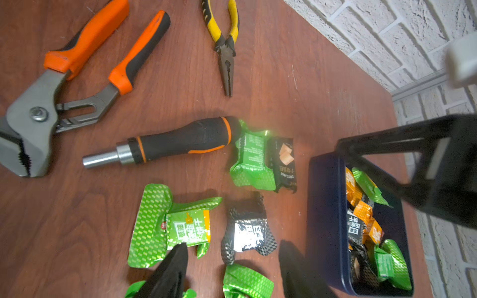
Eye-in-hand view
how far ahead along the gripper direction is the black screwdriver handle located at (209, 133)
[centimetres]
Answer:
10.4
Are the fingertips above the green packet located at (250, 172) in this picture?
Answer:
no
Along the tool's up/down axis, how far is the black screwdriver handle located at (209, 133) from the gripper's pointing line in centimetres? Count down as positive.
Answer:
-2.6
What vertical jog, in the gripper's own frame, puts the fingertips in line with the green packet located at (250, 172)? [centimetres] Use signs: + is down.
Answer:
2.7
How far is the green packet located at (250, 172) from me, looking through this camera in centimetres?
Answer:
21.1
